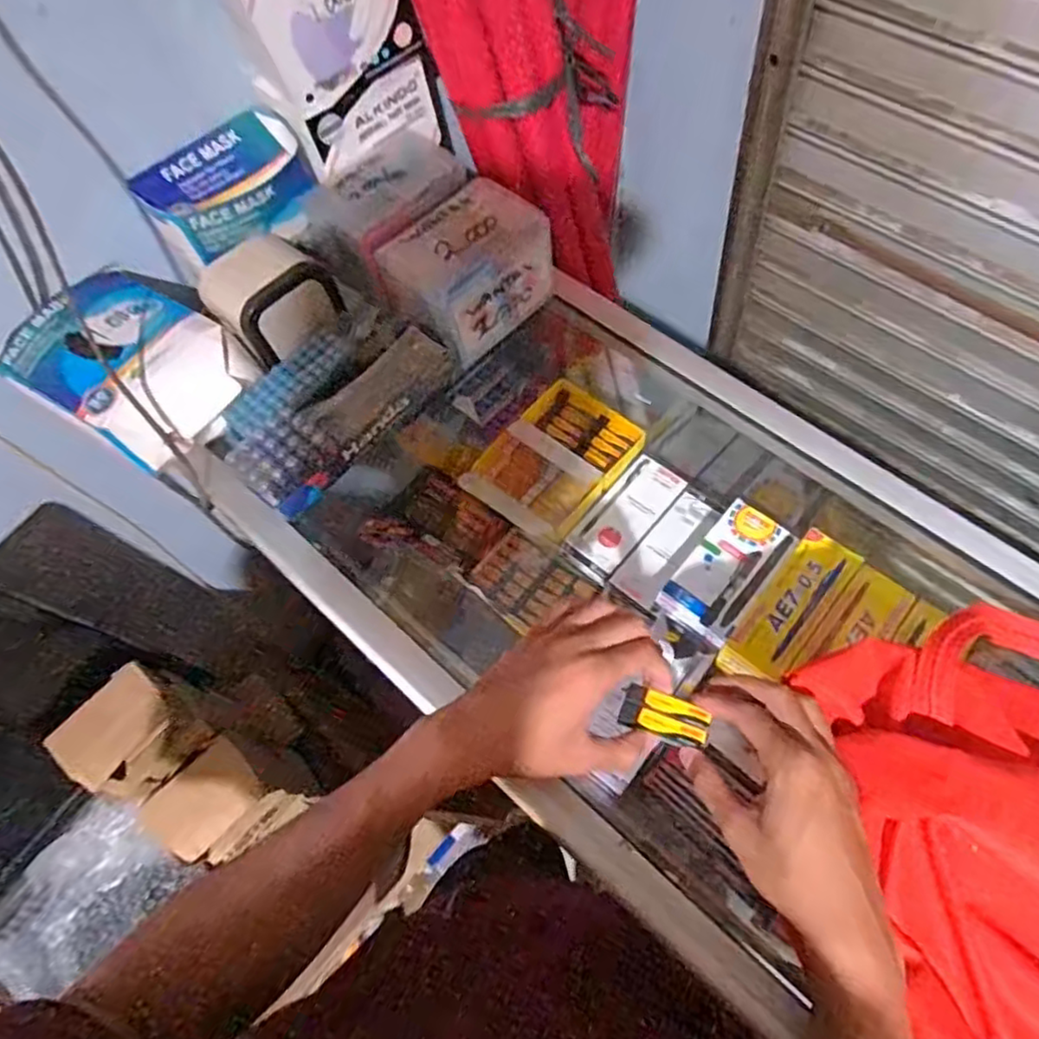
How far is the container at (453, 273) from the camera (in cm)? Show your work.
Opposite edges: (406, 316), (538, 208)
True size ≈ 14.9 cm
Size in the image = √((538 − 406)² + (316 − 208)²) = 171 px
Focal length ≈ 670 px
Depth = focal length × true size ÷ size in the image = 670 × 14.9 ÷ 171 = 58.4 cm
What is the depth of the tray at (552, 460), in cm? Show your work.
Opposite edges: (605, 404), (504, 518)
True size ≈ 17.3 cm
Size in the image = √((605 − 504)² + (518 − 404)²) = 152 px
Depth = focal length × true size ÷ size in the image = 670 × 17.3 ÷ 152 = 76.3 cm
